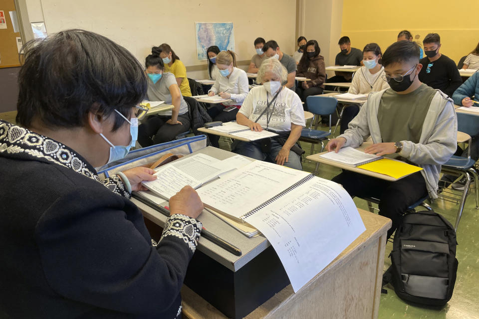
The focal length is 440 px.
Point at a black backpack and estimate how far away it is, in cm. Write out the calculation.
Location: (423, 259)
Opposite edges: (421, 303), (424, 212)
Size in pixels = sqrt((424 - 421)^2 + (303 - 212)^2) = 91 px
Actual size: about 41.9 cm
Depth = focal length * actual size / size in pixels = 440 * 41.9 / 91 = 202.6 cm
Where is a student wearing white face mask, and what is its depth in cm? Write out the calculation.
Location: (272, 118)
Opposite edges: (269, 59), (275, 162)
Size in pixels = sqrt((275 - 269)^2 + (162 - 59)^2) = 103 px
Actual size: about 66.7 cm
Depth = focal length * actual size / size in pixels = 440 * 66.7 / 103 = 284.9 cm
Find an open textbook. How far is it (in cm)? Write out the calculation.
Location: (289, 214)
Opposite edges: (213, 181), (349, 244)
Size in pixels = sqrt((349 - 213)^2 + (244 - 181)^2) = 150 px
Actual size: about 42.3 cm
Depth = focal length * actual size / size in pixels = 440 * 42.3 / 150 = 124.1 cm
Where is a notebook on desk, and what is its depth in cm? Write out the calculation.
Location: (242, 131)
Opposite edges: (209, 127), (276, 135)
Size in pixels = sqrt((276 - 209)^2 + (135 - 127)^2) = 67 px
Actual size: about 40.8 cm
Depth = focal length * actual size / size in pixels = 440 * 40.8 / 67 = 267.9 cm
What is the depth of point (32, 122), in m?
1.053
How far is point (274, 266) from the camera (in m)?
1.202
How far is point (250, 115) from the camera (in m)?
2.927
